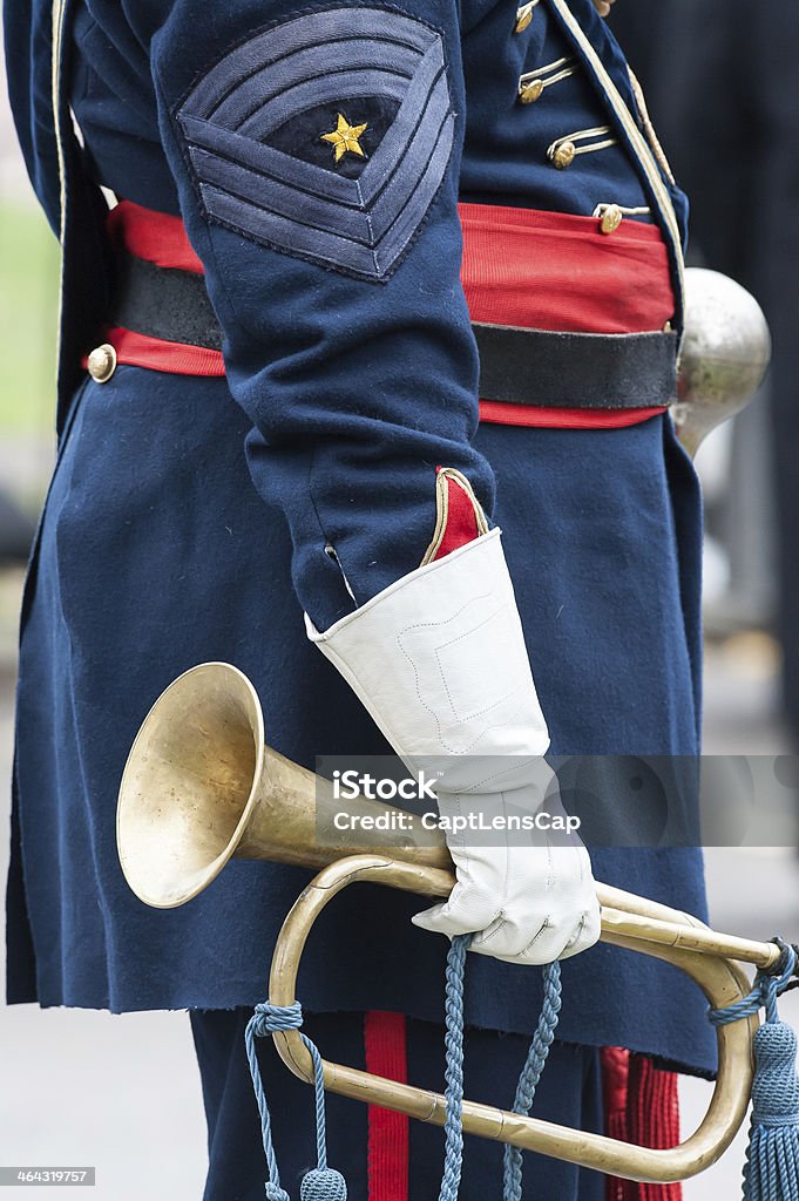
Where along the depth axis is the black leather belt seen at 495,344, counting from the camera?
173.3 centimetres
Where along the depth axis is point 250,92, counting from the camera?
157.1 centimetres
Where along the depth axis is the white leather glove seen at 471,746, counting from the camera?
156.6 centimetres
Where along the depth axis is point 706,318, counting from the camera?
200.1 centimetres
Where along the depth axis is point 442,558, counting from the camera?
156.1 centimetres
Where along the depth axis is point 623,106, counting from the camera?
179.7 centimetres
